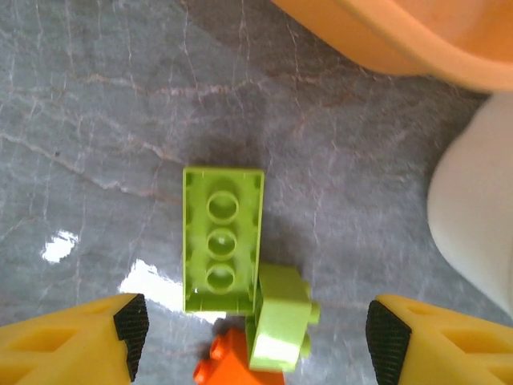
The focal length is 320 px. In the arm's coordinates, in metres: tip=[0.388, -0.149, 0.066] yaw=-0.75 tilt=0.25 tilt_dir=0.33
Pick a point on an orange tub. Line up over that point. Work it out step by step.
Orange tub: at (426, 32)
Where the gripper would land: (245, 252)
Gap right in the picture ≈ 0.035 m
Gap up in the picture ≈ 0.072 m
Picture right, in the arm's axes = (cos(yaw), sin(yaw)) = (cos(-0.75), sin(-0.75)) = (0.732, -0.682)
Picture up, in the arm's axes = (-sin(yaw), cos(yaw)) = (0.682, 0.732)
Move = gap right * picture right + gap up * picture up = 0.035 * (0.732, -0.682) + 0.072 * (0.682, 0.732) = (0.075, 0.029) m
Goal = tip + move = (0.388, -0.149) + (0.075, 0.029) = (0.463, -0.120) m
Length of the move = sqrt(0.075^2 + 0.029^2) = 0.080 m
Lined up to begin with (within 0.02 m)? 0.080 >= 0.02, so no
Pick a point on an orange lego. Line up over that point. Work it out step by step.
Orange lego: at (227, 368)
Where the gripper would land: (245, 252)
Gap right in the picture ≈ -0.011 m
Gap up in the picture ≈ -0.053 m
Picture right, in the arm's axes = (cos(yaw), sin(yaw)) = (cos(-0.75), sin(-0.75)) = (0.732, -0.682)
Picture up, in the arm's axes = (-sin(yaw), cos(yaw)) = (0.682, 0.732)
Move = gap right * picture right + gap up * picture up = -0.011 * (0.732, -0.682) + (-0.053) * (0.682, 0.732) = (-0.044, -0.031) m
Goal = tip + move = (0.388, -0.149) + (-0.044, -0.031) = (0.344, -0.180) m
Length of the move = sqrt((-0.044)^2 + (-0.031)^2) = 0.054 m
Lined up to begin with (within 0.02 m)? 0.054 >= 0.02, so no
